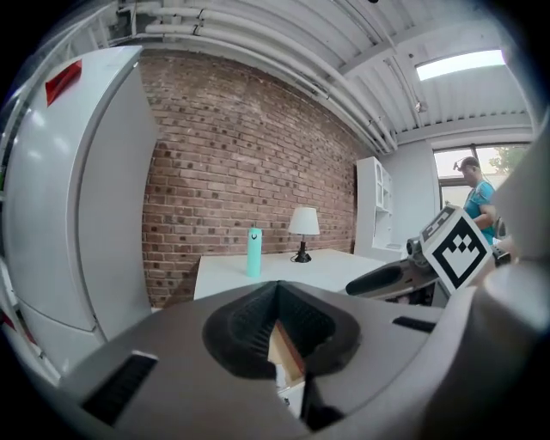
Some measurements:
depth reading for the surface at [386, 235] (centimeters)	174.6
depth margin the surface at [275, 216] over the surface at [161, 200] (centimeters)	39.1
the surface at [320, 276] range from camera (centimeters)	60.6
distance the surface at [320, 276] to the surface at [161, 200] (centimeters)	97.6
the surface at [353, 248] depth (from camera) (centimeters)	165.5
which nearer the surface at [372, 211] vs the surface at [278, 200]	surface at [278, 200]
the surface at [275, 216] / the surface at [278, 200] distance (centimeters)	13.3
